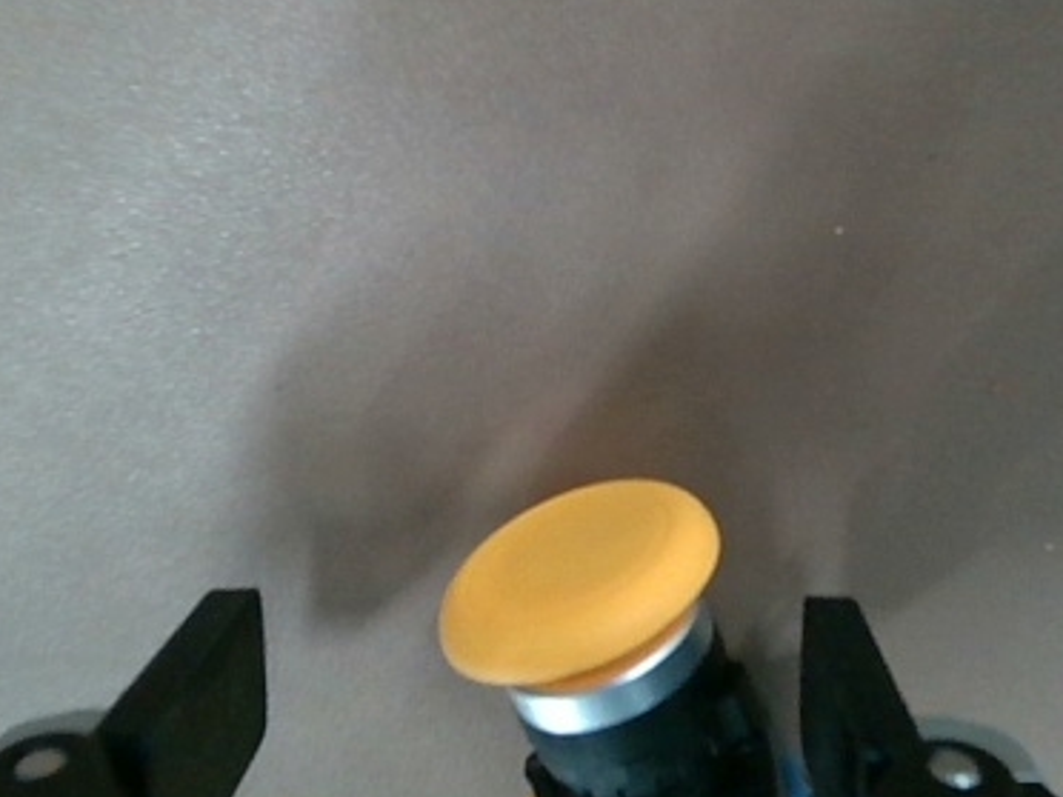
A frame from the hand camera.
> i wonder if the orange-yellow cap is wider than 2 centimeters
Yes.
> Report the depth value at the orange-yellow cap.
Looking through the camera, the orange-yellow cap is about 14.1 centimeters away.
